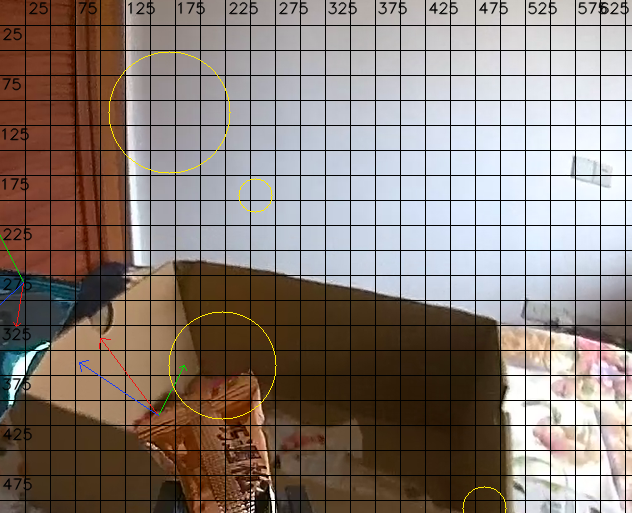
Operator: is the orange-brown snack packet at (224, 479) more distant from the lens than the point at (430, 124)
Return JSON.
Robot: {"answer": false}
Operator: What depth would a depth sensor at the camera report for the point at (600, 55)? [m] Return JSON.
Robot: {"answer_m": 1.61}
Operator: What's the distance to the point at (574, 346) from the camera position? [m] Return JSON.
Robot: {"answer_m": 1.17}
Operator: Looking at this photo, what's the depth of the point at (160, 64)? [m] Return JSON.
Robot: {"answer_m": 2.06}
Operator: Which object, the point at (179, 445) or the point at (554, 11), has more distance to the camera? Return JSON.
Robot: {"answer": "point at (554, 11)"}
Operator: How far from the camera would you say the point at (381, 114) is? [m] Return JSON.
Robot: {"answer_m": 1.92}
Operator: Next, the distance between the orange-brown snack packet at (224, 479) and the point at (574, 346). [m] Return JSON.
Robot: {"answer_m": 1.28}
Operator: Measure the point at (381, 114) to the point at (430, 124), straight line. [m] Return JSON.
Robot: {"answer_m": 0.19}
